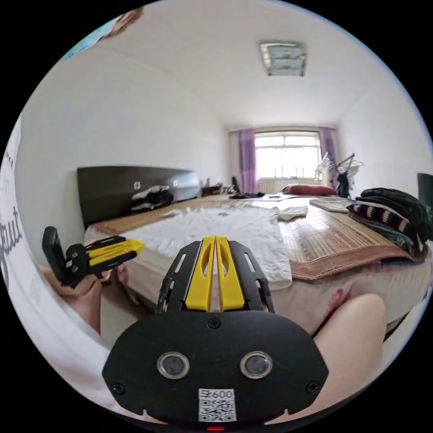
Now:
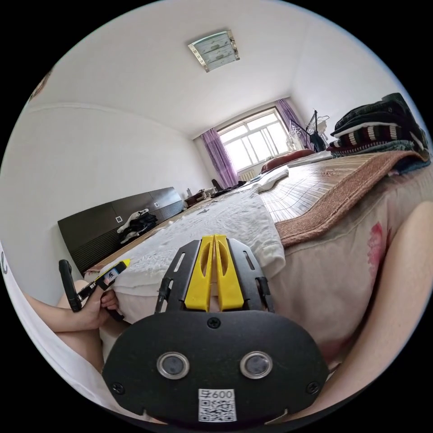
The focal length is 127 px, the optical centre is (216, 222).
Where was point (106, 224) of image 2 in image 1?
[124, 185]
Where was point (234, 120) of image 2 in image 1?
[275, 128]
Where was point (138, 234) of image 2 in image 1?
[152, 207]
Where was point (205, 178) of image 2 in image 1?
[227, 173]
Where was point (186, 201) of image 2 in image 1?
[202, 189]
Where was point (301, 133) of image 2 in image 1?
[332, 168]
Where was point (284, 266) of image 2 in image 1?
[286, 290]
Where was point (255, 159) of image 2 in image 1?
[280, 173]
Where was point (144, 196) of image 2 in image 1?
[166, 171]
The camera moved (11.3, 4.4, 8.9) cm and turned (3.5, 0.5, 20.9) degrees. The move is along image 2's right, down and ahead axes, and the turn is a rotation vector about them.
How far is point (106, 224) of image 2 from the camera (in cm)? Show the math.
Match in image 1: (124, 185)
Lens distortion: too large to triangulate
Estimated depth ≈ 116.2 cm
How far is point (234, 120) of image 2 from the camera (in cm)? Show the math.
Match in image 1: (275, 128)
Lens distortion: too large to triangulate
Estimated depth ≈ 350.2 cm
